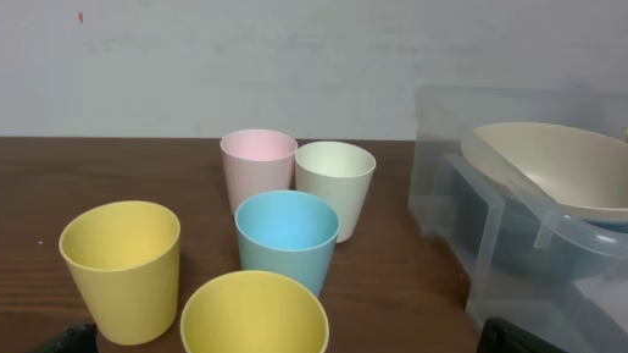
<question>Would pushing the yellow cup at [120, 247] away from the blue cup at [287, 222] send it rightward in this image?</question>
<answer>No.</answer>
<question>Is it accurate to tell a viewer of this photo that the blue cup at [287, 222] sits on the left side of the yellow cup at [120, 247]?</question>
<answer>No.</answer>
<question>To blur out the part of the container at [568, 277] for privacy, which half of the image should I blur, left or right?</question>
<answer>Right.</answer>
